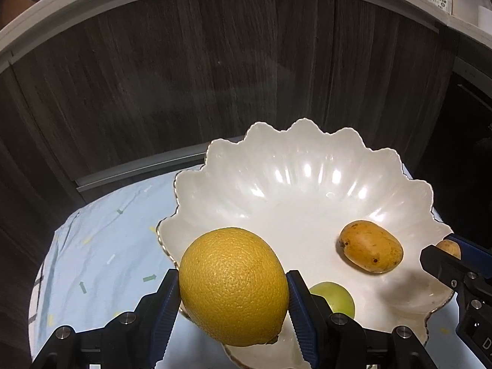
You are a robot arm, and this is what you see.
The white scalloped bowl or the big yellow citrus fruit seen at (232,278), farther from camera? The more distant is the white scalloped bowl.
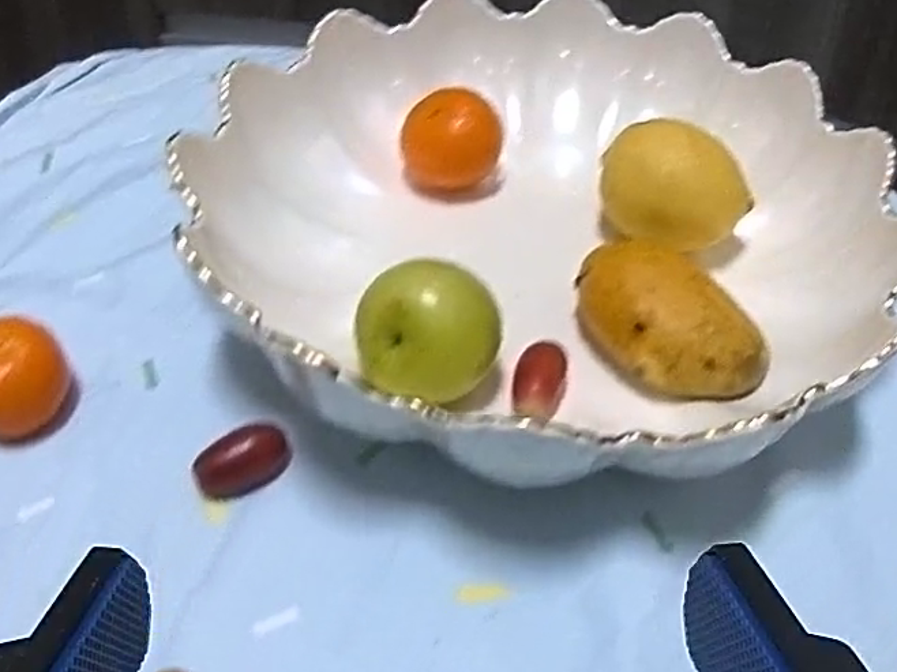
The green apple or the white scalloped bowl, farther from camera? The more distant is the white scalloped bowl.
